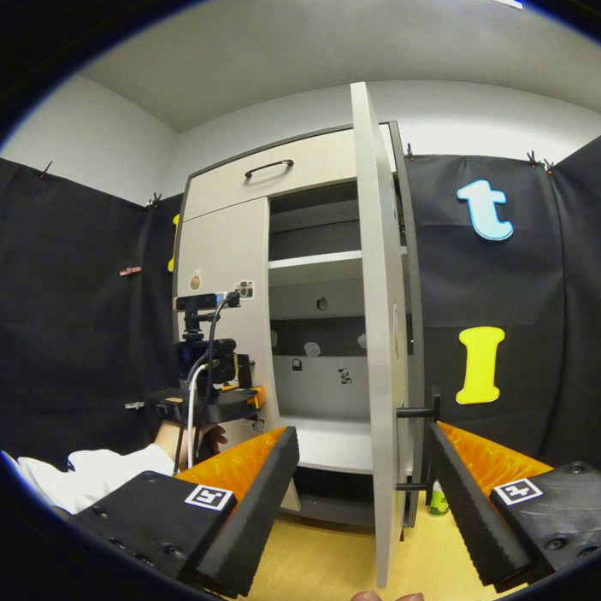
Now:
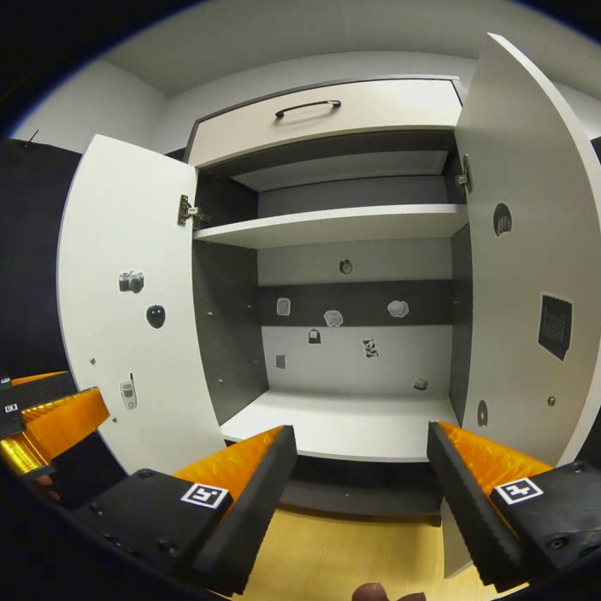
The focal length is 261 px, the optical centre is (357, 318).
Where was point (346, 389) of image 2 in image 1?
[325, 412]
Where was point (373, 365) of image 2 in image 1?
[346, 391]
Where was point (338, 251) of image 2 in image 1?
[316, 290]
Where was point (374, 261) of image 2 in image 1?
[345, 298]
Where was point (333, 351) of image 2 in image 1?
[313, 378]
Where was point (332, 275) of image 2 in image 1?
[310, 312]
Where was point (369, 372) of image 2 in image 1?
[344, 397]
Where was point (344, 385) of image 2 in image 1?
[324, 408]
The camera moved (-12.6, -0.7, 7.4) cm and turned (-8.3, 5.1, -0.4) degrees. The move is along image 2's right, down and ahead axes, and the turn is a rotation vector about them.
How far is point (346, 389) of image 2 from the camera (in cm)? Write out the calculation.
Match in image 1: (325, 412)
Lens distortion: too large to triangulate
Depth by eye ≈ 64.1 cm
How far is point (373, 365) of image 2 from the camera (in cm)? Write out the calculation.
Match in image 1: (346, 391)
Lens distortion: too large to triangulate
Depth by eye ≈ 61.6 cm
